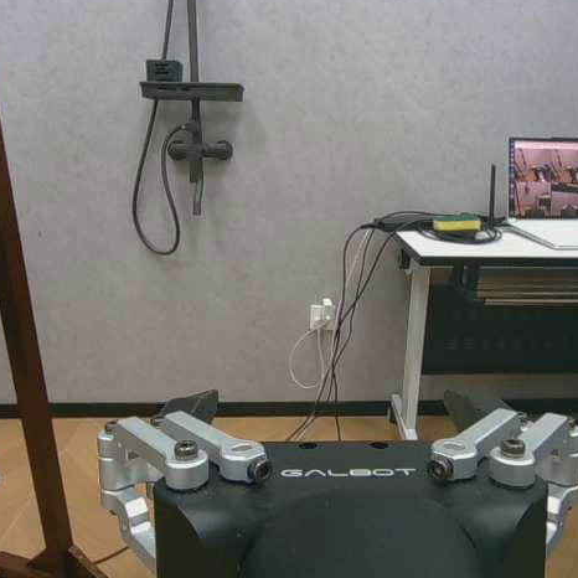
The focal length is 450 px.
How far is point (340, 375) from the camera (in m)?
1.58
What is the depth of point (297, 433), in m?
1.51
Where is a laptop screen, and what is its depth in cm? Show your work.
Pixel: (563, 177)
Opposite edges: (564, 139), (564, 218)
Size in the image = 218 − 139 = 79 px
True size ≈ 21.9 cm
Distance from the camera = focal length × true size ÷ size in the image = 450 × 21.9 ÷ 79 = 124.7 cm
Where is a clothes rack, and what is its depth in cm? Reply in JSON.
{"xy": [1, 280], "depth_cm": 75.4}
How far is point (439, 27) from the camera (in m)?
1.27
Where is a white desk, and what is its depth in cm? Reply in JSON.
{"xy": [473, 249], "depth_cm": 103.9}
